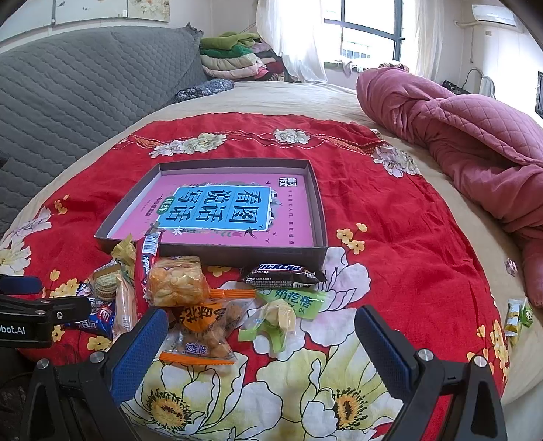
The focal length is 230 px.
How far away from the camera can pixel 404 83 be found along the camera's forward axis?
56.2cm

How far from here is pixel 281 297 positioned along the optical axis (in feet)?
0.686

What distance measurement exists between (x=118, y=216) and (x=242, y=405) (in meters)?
0.312

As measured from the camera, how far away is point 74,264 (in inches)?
8.80

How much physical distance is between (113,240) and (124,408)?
199mm

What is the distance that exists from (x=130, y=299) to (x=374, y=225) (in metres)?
0.321

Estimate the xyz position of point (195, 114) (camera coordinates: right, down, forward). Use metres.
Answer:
(-0.293, -0.429, 0.795)

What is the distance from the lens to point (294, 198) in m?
0.353

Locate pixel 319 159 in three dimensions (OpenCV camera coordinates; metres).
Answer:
(0.101, -0.129, 0.462)

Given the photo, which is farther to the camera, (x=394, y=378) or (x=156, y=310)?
(x=156, y=310)

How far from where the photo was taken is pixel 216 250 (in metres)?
0.233

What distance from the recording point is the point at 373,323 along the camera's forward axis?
88 millimetres

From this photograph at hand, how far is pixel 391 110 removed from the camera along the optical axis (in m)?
0.617

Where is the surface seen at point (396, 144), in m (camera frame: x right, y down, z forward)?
(0.400, -0.253, 0.622)

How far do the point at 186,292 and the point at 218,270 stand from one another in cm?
7.6

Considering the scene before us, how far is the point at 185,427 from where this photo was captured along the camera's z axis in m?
0.111

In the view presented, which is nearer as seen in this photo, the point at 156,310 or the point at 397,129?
the point at 156,310

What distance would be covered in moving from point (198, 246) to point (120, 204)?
18.7 cm

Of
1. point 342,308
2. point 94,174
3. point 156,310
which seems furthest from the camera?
point 94,174

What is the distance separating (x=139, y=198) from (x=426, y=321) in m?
0.457

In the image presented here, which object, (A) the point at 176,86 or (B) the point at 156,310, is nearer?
(B) the point at 156,310

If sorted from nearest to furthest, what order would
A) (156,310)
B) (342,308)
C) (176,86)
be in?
(156,310), (342,308), (176,86)

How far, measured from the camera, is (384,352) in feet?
0.241
